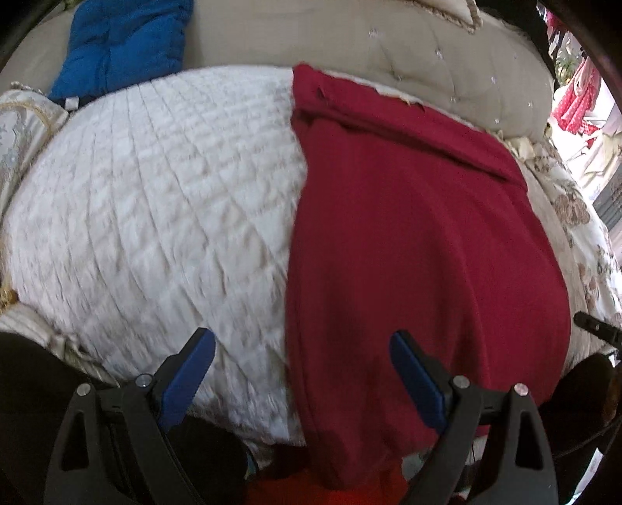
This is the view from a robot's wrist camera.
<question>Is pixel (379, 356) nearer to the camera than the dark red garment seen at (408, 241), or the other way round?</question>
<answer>Pretty sure it's pixel (379, 356).</answer>
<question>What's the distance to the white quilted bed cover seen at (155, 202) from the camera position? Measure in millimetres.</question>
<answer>Roughly 167 millimetres.</answer>
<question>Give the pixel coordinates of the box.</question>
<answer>The camera can't see the box from here.</answer>
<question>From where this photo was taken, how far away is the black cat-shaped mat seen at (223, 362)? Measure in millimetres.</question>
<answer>I'd need a view that shows the black cat-shaped mat, and this one doesn't.</answer>
